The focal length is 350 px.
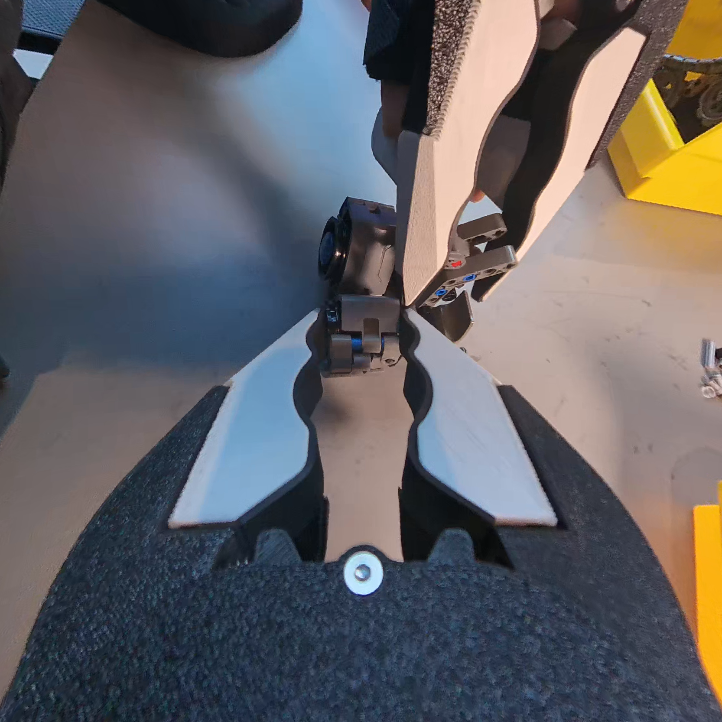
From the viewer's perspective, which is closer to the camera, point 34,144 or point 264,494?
point 264,494

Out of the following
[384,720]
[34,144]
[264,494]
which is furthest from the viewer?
[34,144]

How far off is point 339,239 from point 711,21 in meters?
0.485

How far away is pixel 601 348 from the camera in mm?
228

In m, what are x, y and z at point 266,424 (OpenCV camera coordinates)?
(-0.022, 0.014, 0.083)

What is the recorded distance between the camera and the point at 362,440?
172 mm

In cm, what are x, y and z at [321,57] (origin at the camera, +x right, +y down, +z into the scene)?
(-2.9, -22.5, 24.8)

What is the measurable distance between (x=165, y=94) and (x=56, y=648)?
264mm

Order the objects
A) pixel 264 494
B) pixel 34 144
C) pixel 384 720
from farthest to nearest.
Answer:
pixel 34 144
pixel 264 494
pixel 384 720

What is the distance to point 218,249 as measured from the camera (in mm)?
184

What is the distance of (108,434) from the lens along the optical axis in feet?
0.483

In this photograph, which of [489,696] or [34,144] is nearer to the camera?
[489,696]

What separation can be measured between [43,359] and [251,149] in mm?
156

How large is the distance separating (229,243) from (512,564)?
7.36 inches

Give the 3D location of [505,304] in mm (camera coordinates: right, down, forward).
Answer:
(93, -37, 220)

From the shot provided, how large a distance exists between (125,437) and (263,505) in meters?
0.114

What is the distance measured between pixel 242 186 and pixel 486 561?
213 millimetres

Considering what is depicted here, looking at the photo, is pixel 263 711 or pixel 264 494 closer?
pixel 263 711

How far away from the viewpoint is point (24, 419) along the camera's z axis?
5.59 inches

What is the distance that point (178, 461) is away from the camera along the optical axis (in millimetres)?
74

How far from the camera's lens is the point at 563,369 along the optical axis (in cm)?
21.5

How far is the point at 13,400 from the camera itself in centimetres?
14.3

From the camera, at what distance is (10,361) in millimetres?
146
